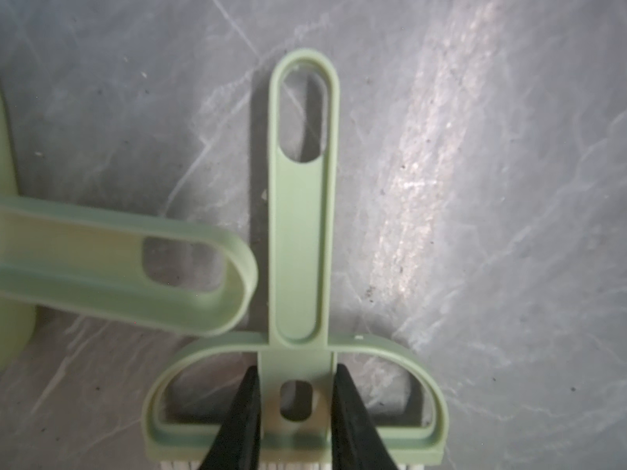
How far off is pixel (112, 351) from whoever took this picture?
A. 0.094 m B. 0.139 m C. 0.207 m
A. 0.094 m
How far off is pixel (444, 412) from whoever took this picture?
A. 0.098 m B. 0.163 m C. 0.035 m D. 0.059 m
A. 0.098 m
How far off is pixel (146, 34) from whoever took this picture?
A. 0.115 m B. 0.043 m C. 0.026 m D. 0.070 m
D. 0.070 m
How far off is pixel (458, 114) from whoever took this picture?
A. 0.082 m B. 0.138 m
A. 0.082 m
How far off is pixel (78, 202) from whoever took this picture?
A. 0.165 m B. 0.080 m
B. 0.080 m
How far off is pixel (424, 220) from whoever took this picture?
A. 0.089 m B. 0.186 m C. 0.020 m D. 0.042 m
A. 0.089 m
